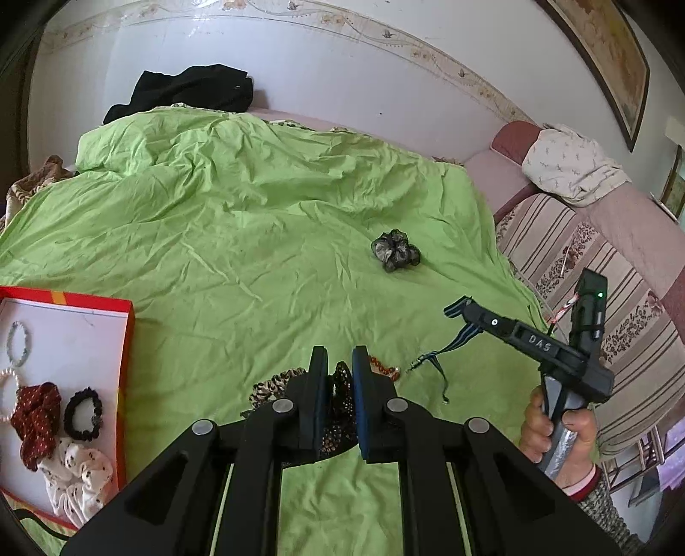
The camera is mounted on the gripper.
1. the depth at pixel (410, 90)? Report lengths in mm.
662 millimeters
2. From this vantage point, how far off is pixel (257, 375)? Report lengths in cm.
26.9 centimeters
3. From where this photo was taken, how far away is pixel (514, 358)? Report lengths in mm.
423 millimeters
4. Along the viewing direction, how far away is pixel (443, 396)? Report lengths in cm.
32.4 centimeters
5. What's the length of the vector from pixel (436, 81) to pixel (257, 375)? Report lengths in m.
0.961 meters
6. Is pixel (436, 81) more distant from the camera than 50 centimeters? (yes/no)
Yes
